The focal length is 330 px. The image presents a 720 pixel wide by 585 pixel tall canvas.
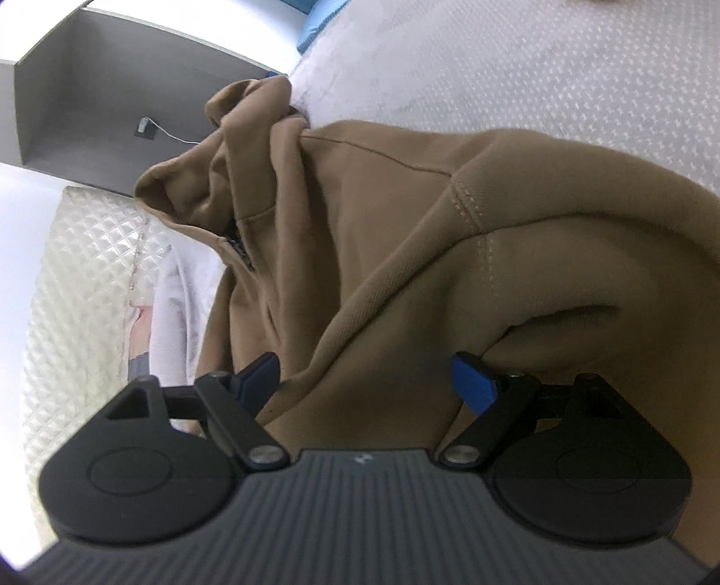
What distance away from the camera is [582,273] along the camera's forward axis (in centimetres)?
9.0

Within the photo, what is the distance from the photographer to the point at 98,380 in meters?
0.743

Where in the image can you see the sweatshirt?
[404,216]

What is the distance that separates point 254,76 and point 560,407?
1386 millimetres

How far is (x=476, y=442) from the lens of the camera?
0.062 metres

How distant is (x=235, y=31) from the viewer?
1.015 metres

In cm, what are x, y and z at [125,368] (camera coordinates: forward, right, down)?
(80.9, -73.0, 24.9)

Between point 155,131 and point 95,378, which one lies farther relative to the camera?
point 155,131

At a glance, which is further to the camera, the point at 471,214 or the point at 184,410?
the point at 471,214

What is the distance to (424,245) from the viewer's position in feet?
0.394

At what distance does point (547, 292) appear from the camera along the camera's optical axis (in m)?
0.097

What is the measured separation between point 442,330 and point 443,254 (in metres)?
0.029

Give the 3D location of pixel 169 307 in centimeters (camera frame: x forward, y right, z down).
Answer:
(65.8, -43.8, 4.7)

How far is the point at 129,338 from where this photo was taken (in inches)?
33.30

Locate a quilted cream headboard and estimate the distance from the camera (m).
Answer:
(80, 287), 0.792 m

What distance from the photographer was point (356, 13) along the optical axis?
35.0cm

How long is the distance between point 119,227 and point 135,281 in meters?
0.220

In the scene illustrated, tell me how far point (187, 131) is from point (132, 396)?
5.017 feet

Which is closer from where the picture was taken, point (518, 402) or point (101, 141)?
point (518, 402)
